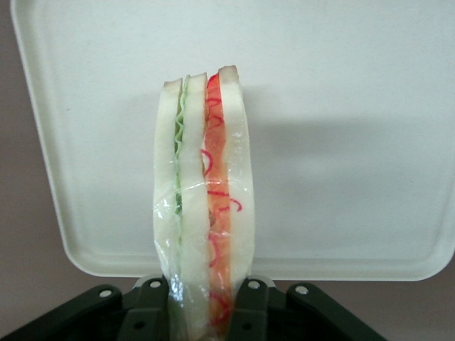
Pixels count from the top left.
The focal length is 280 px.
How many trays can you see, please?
One tray.
The sandwich @ (x=205, y=199): nearer than 3.7 centimeters to the end effector's fingertips?
no
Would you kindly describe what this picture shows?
A sandwich with green and orange-red fillings, wrapped in clear plastic, is between the black fingers of a gripper, in front of a white tray on a brownish-grey surface.
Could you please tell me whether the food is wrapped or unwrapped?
It is wrapped in clear plastic.
Find the left/right offset of the cream tray @ (x=341, y=106) relative to the tips of the gripper. (Unit: centimeters)
Something like 10.6 centimeters to the right.
Still short of the cream tray @ (x=341, y=106) after the jaws advance 5.7 centimeters straight ahead?
yes
